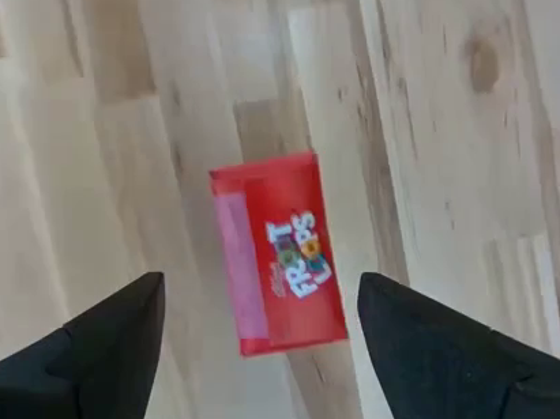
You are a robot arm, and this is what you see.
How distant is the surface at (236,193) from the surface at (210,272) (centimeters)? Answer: 13.9 cm
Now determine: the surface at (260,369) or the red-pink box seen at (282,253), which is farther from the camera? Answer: The surface at (260,369)
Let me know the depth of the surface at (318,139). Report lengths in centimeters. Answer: 28.0 cm
